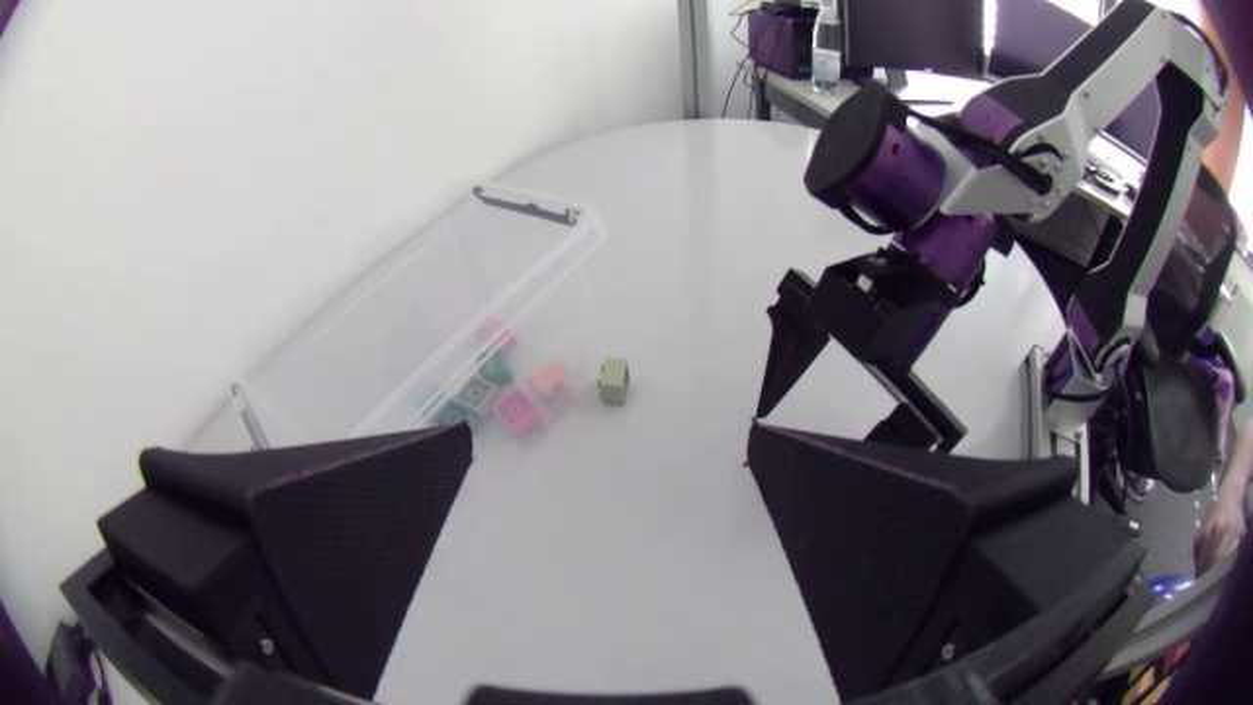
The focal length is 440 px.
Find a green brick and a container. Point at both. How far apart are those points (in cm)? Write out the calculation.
Green brick: pixel (611, 378), depth ≈ 39.0 cm
Container: pixel (392, 312), depth ≈ 37.7 cm
Gap across the image ≈ 21.1 cm
Depth gap = 39.0 − 37.7 = 1.3 cm
Total distance = √(gap across the image² + depth gap²) = √(21.1² + 1.3²) = 21.1 cm
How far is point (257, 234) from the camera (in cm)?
45.7
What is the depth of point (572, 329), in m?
0.358
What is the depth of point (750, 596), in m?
0.267
